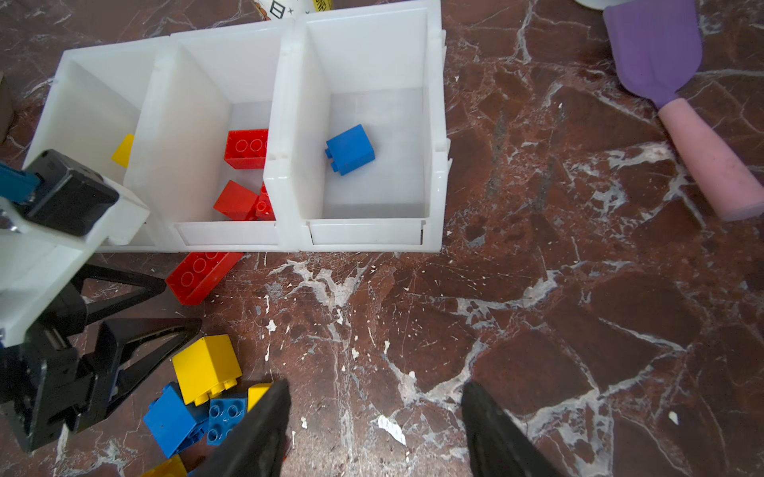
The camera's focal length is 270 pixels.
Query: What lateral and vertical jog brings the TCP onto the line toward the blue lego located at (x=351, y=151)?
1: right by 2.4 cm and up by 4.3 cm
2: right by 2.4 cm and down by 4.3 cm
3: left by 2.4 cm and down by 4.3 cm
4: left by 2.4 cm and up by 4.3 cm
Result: 4
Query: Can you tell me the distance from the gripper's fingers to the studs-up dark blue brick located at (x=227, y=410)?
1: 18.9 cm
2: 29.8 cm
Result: 1
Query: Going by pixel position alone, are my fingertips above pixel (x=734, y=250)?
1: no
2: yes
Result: 1
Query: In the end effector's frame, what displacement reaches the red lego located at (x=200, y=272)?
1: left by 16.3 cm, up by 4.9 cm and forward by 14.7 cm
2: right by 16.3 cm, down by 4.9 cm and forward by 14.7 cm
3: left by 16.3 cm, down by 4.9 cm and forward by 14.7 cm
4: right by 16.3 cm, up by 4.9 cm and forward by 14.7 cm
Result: 3
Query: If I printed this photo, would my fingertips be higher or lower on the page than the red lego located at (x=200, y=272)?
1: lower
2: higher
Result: 1
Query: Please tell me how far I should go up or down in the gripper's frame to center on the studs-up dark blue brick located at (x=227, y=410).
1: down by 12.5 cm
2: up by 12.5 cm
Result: 1
